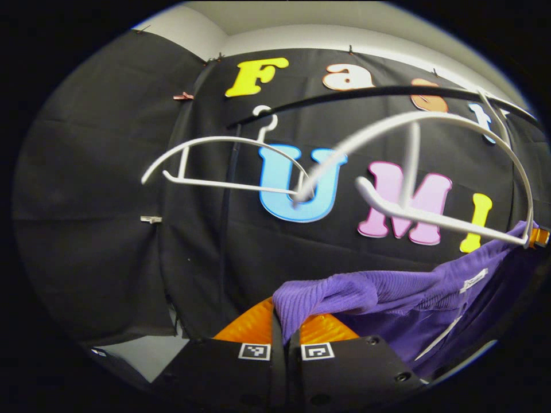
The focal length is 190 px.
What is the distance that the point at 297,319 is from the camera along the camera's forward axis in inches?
3.49

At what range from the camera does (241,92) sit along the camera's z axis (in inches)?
28.22

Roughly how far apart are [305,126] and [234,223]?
1.702 feet

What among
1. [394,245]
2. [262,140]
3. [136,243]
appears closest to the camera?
[262,140]

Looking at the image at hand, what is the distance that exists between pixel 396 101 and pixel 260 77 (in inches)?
25.36

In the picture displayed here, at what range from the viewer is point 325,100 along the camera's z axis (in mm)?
221

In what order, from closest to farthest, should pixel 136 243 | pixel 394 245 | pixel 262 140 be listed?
1. pixel 262 140
2. pixel 394 245
3. pixel 136 243

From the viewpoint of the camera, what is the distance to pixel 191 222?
0.801 meters

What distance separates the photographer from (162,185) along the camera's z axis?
810 mm

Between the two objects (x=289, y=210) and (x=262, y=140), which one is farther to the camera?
(x=289, y=210)

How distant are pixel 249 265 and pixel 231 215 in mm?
251

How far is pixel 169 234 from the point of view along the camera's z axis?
32.70 inches

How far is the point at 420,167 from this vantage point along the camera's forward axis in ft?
1.670

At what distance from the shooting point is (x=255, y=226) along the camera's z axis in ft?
2.304

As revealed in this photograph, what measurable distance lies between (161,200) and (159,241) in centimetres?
25.2

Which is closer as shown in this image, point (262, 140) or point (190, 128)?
point (262, 140)

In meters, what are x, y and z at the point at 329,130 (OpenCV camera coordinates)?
(0.197, -0.324, 0.611)

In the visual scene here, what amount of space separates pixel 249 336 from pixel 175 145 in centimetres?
98.8

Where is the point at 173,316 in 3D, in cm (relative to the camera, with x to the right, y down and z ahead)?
(-67.5, 79.9, 84.8)

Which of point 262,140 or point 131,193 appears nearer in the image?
point 262,140

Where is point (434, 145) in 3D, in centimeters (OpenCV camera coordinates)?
(61.5, -27.8, 47.3)

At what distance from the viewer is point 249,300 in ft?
2.455

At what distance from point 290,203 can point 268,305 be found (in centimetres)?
54.5
